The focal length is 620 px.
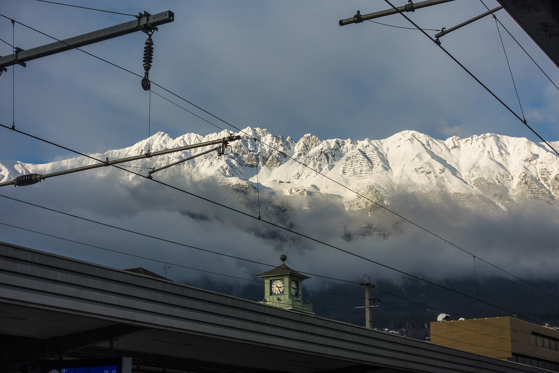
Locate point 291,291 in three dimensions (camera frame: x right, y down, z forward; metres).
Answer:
(0.97, 8.66, 50.94)

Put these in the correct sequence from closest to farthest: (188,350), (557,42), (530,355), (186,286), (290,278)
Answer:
(557,42) < (186,286) < (188,350) < (290,278) < (530,355)

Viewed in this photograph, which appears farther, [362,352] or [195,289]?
[362,352]

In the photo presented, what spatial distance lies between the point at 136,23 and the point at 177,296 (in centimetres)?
1088

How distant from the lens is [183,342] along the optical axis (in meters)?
22.6

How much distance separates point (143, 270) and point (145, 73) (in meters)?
28.7

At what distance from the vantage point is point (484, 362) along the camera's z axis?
3984 centimetres

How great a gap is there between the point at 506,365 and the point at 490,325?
68.0 ft

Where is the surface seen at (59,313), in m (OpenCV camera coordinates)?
(-6.16, 3.55, 17.23)

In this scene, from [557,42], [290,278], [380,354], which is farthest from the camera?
[290,278]

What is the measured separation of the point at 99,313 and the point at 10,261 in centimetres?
305

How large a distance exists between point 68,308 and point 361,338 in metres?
15.7

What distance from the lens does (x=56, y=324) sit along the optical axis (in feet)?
61.8

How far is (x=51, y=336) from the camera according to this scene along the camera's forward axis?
20609 millimetres

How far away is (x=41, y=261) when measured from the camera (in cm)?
1617

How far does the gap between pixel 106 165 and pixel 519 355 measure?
189 feet

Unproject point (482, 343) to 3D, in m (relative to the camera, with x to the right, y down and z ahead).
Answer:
(20.79, 16.12, 63.22)

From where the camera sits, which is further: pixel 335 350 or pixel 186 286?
pixel 335 350

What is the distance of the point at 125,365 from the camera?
16.9 m

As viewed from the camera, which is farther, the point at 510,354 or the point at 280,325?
the point at 510,354

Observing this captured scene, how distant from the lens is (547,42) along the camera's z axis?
8.34 meters

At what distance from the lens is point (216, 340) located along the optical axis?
22109 mm

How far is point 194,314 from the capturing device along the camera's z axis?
20.4 metres
